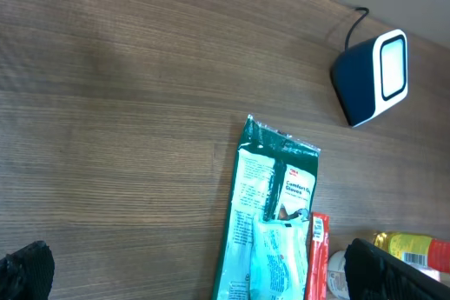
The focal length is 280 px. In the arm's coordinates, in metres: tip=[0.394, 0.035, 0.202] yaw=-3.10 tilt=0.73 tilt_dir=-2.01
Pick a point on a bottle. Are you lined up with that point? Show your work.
Bottle: at (426, 251)
Spot straight below the gripper: (117, 223)
Gap right in the picture ~ 0.401 m
Gap up in the picture ~ -0.039 m
Picture right, in the arm's axes = (cos(yaw), sin(yaw)) = (cos(-3.10), sin(-3.10)) = (-0.999, -0.042)
Picture up, in the arm's axes = (-sin(yaw), cos(yaw)) = (0.042, -0.999)
Move = gap right * picture right + gap up * picture up = 0.401 * (-0.999, -0.042) + (-0.039) * (0.042, -0.999) = (-0.402, 0.022) m
Target = tip + move = (0.394, 0.035) + (-0.402, 0.022) = (-0.008, 0.057) m
Length of the move = sqrt((-0.402)**2 + 0.022**2) = 0.403 m
Lined up (within 0.02 m)? 0.403 >= 0.02, so no
